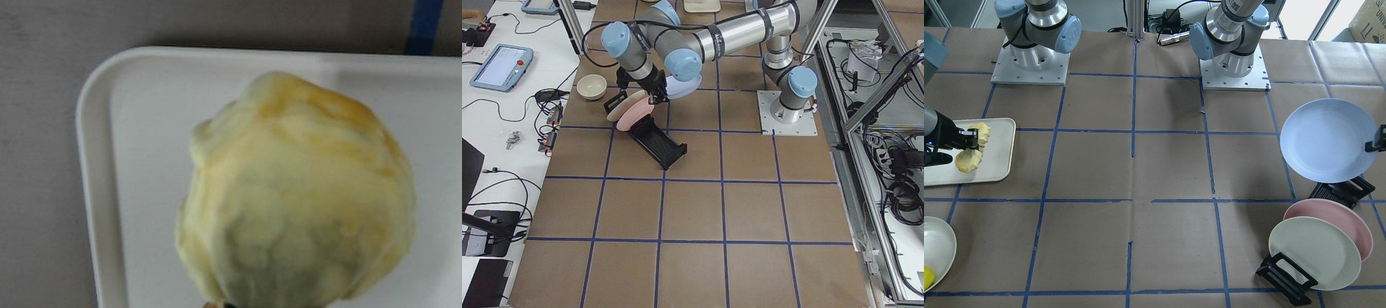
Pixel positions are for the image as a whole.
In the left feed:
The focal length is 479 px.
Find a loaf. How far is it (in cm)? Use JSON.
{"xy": [297, 208], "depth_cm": 13.3}
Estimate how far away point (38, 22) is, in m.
0.199
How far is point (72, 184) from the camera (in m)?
0.226
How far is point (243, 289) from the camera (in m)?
0.133
